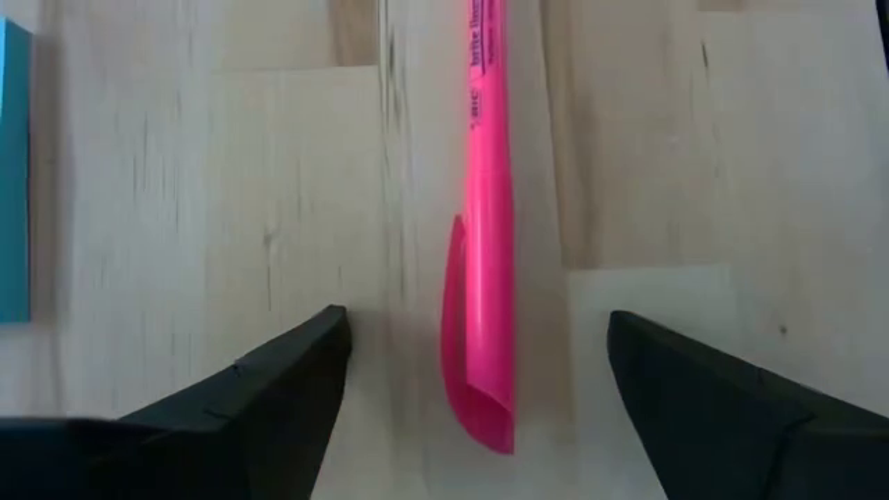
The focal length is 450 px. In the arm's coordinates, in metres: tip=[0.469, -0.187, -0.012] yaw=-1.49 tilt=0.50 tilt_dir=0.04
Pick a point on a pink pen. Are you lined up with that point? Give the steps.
Pink pen: at (479, 250)
Going straight down, the gripper lands at: (489, 332)
Error right in the picture ≈ -0.002 m
Error up in the picture ≈ 0.019 m
Picture right, in the arm's axes = (cos(yaw), sin(yaw)) = (cos(-1.49), sin(-1.49)) = (0.081, -0.997)
Picture up, in the arm's axes = (-sin(yaw), cos(yaw)) = (0.997, 0.081)
Move = error right × picture right + error up × picture up = -0.002 × (0.081, -0.997) + 0.019 × (0.997, 0.081) = (0.019, 0.004) m
New position = tip + move = (0.469, -0.187) + (0.019, 0.004) = (0.488, -0.183) m
Distance to move = √(0.019² + 0.004²) = 0.019 m
Lined up (within 0.02 m)? 0.019 < 0.02, so yes
